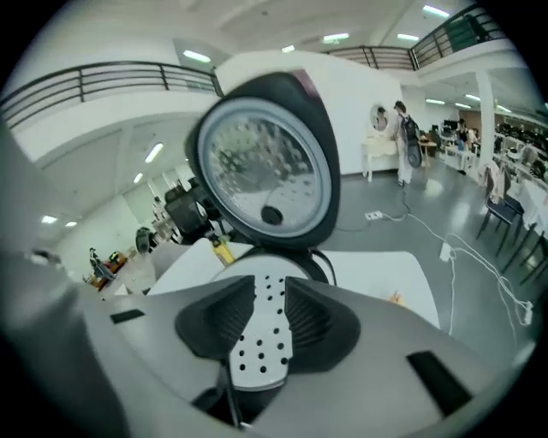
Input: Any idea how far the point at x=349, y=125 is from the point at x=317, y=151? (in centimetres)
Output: 317.0 centimetres
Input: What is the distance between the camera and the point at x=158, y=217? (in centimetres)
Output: 383.1 centimetres
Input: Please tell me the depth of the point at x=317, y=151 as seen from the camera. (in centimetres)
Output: 13.1 centimetres
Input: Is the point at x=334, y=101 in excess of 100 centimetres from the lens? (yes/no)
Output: Yes
